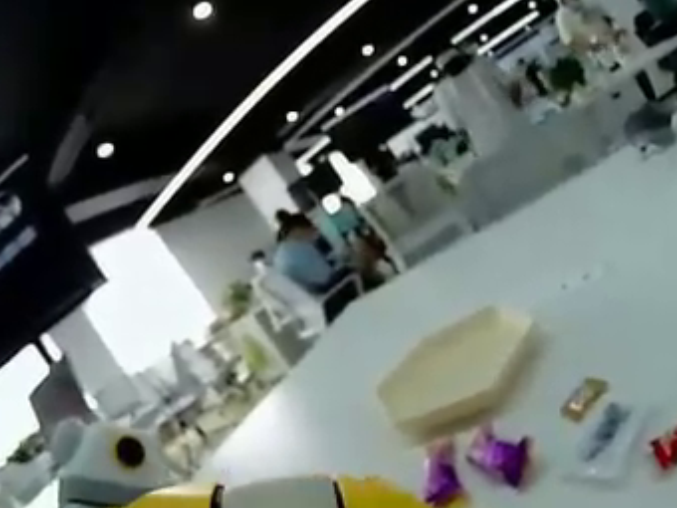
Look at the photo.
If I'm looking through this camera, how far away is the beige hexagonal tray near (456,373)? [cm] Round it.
49 centimetres, roughly.
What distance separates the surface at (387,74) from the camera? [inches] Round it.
Close to 225 inches.
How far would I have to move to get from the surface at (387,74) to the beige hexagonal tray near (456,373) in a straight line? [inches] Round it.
That's roughly 234 inches.
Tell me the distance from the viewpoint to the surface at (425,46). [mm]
The depth is 5565 millimetres.
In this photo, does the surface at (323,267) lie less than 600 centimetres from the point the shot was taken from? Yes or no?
Yes.
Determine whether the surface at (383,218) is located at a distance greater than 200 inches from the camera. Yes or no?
No.
